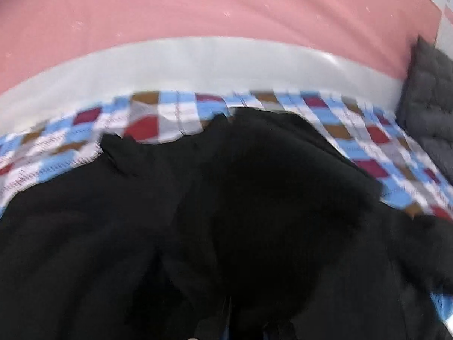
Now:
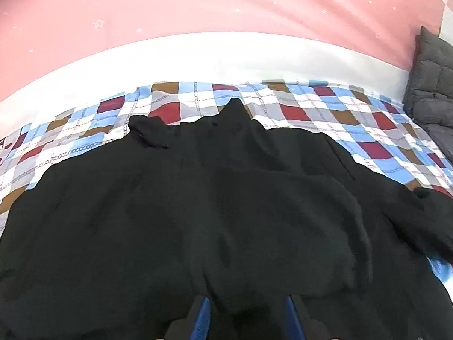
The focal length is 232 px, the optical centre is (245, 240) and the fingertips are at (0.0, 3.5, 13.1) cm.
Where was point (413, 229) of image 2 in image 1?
[422, 269]
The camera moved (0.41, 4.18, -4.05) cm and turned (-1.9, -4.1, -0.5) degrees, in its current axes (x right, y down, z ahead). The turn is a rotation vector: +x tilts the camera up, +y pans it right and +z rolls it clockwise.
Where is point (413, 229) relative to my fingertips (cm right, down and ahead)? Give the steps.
Match in image 1: (422, 269)
Lens distortion: too large to triangulate
Estimated depth ≈ 23.2 cm
Right of the camera ≈ 20.7 cm
Down from the camera ≈ -1.4 cm
Offset = (right, down, depth) - fingertips = (20.7, -1.4, 23.2) - (0.0, 3.5, 13.1) = (20.7, -4.9, 10.1) cm
Would the fingertips close on that exact spot? no
